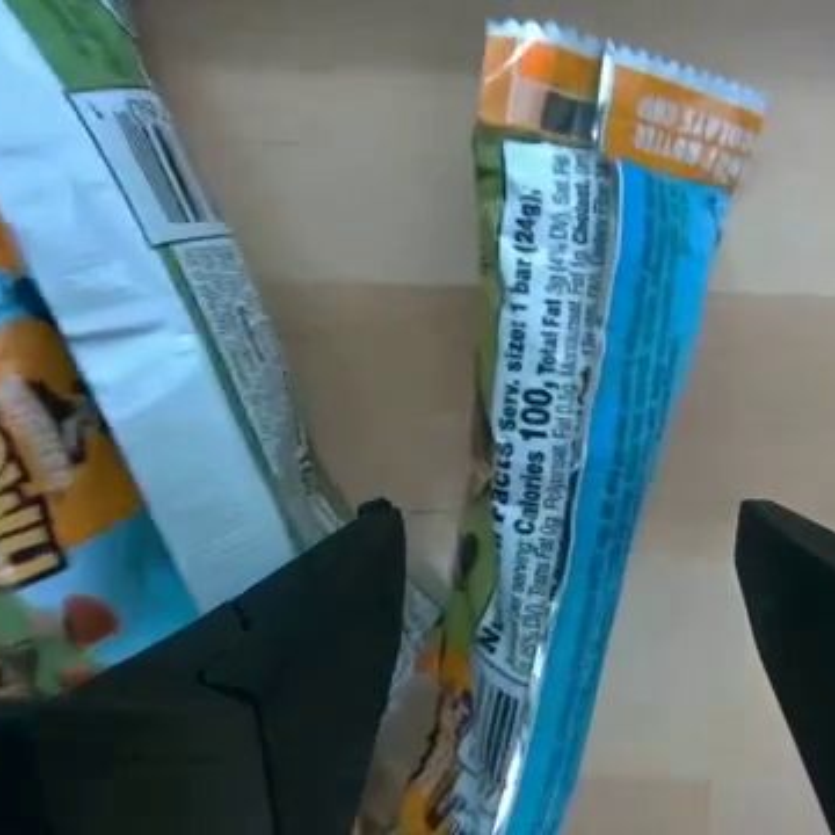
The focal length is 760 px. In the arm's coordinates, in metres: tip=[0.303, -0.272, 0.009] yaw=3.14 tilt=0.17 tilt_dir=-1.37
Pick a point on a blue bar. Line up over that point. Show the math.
Blue bar: pixel (578, 420)
Where the gripper would land: (589, 539)
Offset right in the picture ≈ -0.002 m
Offset up in the picture ≈ 0.019 m
Picture right, in the arm's axes = (cos(yaw), sin(yaw)) = (cos(3.14), sin(3.14)) = (-1.000, 0.002)
Picture up, in the arm's axes = (-sin(yaw), cos(yaw)) = (-0.002, -1.000)
Move = offset right * picture right + offset up * picture up = -0.002 * (-1.000, 0.002) + 0.019 * (-0.002, -1.000) = (0.002, -0.019) m
Target = tip + move = (0.303, -0.272) + (0.002, -0.019) = (0.305, -0.291) m
Distance to move = sqrt(0.002^2 + (-0.019)^2) = 0.019 m
Already lined up (within 0.02 m)? 0.019 < 0.02, so yes
